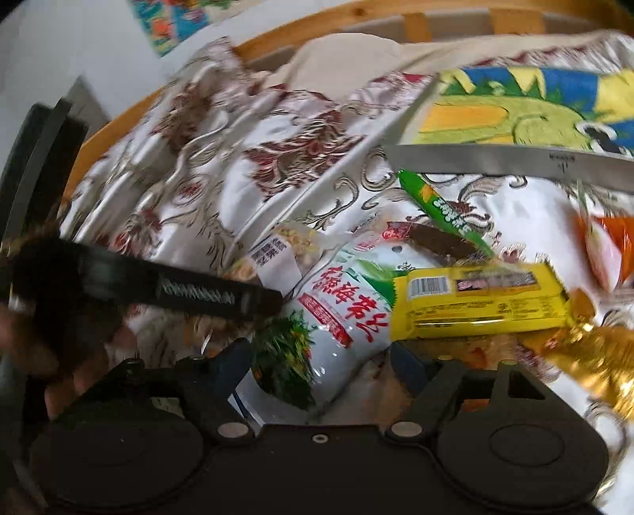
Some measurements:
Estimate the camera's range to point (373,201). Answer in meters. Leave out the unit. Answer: 0.275
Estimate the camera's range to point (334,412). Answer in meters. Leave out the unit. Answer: 0.160
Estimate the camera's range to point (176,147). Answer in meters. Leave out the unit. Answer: 0.413
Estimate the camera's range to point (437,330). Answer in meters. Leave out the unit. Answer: 0.146
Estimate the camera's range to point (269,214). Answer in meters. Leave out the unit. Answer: 0.292
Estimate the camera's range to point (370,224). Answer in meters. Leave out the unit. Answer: 0.237
